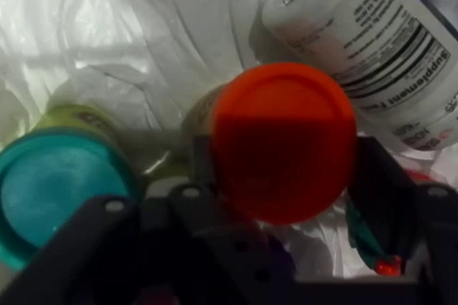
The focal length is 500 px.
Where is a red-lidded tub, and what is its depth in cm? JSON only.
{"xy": [283, 123], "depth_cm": 15.7}
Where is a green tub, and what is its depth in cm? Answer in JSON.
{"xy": [49, 190], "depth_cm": 15.5}
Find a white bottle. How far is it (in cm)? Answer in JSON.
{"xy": [375, 41], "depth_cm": 16.2}
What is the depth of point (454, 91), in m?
0.175
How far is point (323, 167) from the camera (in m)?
0.156
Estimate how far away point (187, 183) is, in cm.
12.8
